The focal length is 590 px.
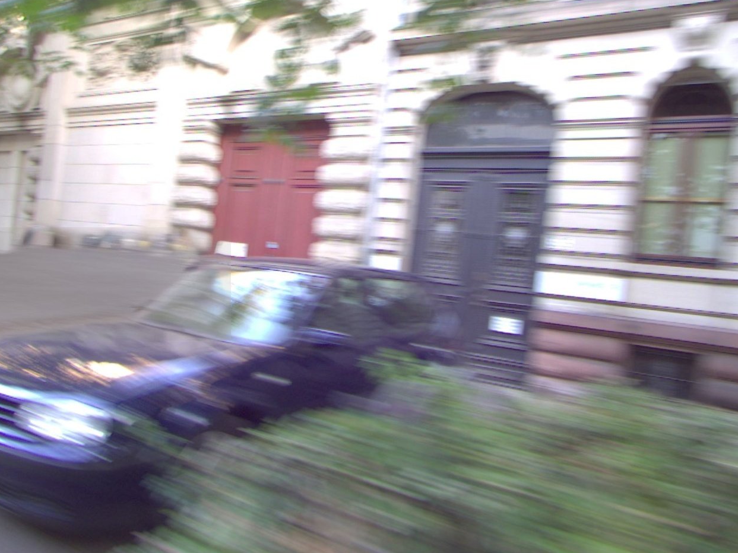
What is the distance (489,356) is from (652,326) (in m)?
2.22

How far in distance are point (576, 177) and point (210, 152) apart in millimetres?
6749

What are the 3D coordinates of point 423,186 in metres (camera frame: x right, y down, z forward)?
(0.84, -1.32, 8.91)

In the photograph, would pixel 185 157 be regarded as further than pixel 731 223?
Yes

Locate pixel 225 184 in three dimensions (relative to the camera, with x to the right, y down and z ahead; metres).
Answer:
(-2.68, -1.66, 11.17)

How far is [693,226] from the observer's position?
7.15m

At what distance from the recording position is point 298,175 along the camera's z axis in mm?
10285

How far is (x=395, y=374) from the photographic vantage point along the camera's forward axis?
421cm

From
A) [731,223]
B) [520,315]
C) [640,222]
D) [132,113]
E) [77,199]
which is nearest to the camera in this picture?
[731,223]

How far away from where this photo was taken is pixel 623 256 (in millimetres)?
7112

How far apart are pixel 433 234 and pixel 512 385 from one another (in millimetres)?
3072

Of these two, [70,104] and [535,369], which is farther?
[70,104]

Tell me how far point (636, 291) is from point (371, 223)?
3.79 metres

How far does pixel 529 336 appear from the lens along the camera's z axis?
25.9ft

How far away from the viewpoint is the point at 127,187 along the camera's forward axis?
39.8 ft

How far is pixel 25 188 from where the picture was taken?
547 inches

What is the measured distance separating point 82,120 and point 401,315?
11.2 m

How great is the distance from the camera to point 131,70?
2.61m

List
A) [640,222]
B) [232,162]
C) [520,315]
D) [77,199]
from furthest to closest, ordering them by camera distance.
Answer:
[77,199]
[232,162]
[520,315]
[640,222]

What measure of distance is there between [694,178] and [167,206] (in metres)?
8.85

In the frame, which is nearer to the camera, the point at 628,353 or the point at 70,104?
the point at 628,353

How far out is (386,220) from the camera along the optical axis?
8.86 metres

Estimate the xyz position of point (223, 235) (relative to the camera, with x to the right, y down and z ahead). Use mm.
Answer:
(-2705, -741, 11085)
